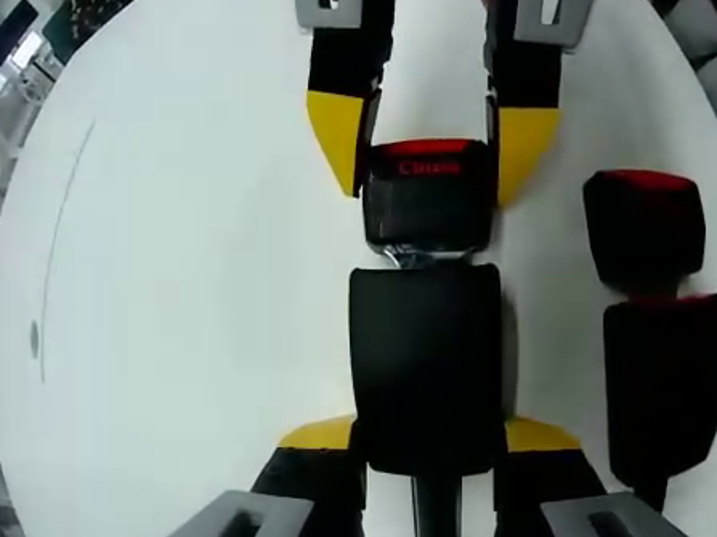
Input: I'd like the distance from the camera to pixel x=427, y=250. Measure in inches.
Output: It's about 4.9 inches away.
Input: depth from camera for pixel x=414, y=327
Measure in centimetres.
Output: Somewhere near 10.3 centimetres.
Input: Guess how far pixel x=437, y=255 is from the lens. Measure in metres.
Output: The camera is 0.125 metres from pixel x=437, y=255.
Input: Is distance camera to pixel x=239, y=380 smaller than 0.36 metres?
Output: yes
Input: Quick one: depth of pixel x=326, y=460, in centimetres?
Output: It's roughly 7.7 centimetres from the lens.
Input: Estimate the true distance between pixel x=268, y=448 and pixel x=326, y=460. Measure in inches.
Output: I get 3.2 inches.
